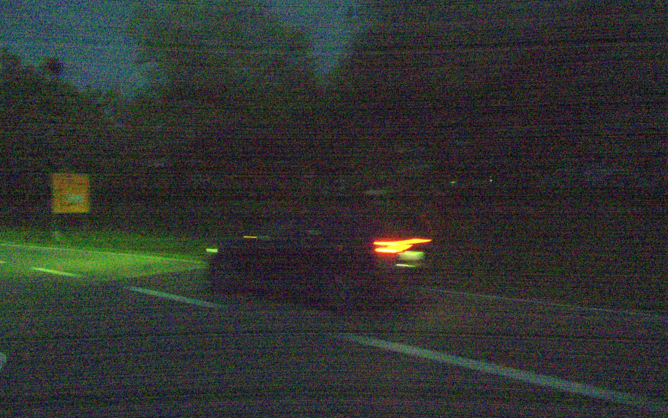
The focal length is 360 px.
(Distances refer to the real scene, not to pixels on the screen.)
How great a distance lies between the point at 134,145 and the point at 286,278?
2628cm

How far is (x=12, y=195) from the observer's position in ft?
113

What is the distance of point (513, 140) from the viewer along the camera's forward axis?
11.0 meters

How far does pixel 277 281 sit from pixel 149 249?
50.5ft

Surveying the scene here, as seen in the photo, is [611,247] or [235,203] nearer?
[611,247]

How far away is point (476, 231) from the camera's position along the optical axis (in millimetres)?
11421

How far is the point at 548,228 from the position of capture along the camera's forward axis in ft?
34.4

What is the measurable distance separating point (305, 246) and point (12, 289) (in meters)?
6.80

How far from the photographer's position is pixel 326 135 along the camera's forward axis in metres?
15.3

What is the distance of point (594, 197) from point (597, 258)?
3338 mm

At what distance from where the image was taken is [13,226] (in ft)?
109

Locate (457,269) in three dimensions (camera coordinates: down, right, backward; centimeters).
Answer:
(162, 344, -1021)

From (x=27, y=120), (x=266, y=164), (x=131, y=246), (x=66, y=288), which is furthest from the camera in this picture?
(x=27, y=120)

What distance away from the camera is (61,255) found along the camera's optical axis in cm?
1580

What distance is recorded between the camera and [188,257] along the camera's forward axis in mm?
15014

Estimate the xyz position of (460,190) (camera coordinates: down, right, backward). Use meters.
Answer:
(-0.59, 4.20, -12.21)

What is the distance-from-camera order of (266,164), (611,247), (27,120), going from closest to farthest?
1. (611,247)
2. (266,164)
3. (27,120)

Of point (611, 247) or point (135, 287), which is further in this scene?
point (611, 247)

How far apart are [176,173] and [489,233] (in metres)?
18.5

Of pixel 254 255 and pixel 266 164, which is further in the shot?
pixel 266 164

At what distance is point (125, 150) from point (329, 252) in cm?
2430

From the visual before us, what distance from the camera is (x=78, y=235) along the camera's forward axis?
2368cm

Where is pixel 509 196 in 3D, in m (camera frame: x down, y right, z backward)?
(-0.42, 6.18, -12.92)
